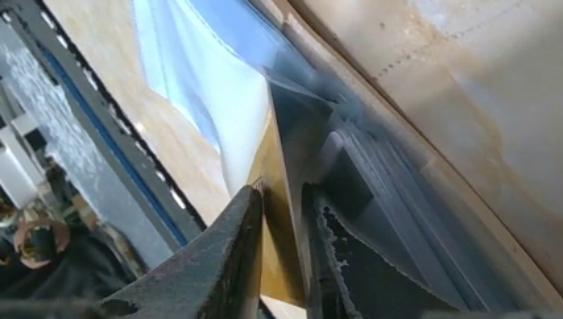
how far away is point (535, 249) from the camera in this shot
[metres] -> 0.109m
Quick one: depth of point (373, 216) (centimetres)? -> 12.4cm
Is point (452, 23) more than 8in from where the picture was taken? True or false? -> false
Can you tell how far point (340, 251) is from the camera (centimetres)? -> 9.8cm
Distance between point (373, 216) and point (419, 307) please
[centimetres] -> 5.0cm
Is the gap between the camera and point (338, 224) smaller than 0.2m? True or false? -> true
